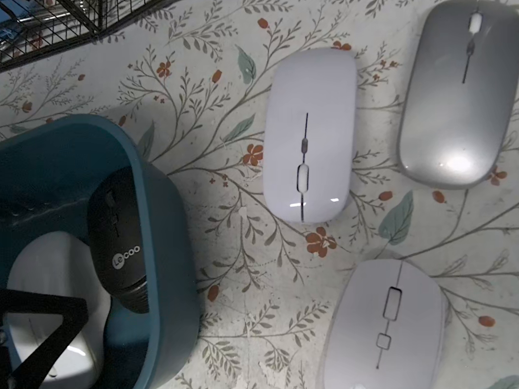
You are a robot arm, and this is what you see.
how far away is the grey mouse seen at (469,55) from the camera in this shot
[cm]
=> ~18.6 centimeters.
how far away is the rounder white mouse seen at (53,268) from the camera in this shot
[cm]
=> ~22.8 centimeters.
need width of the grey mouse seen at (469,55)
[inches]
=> ~2.3 inches.
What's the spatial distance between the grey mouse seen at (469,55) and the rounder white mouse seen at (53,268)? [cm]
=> ~29.5 centimeters.
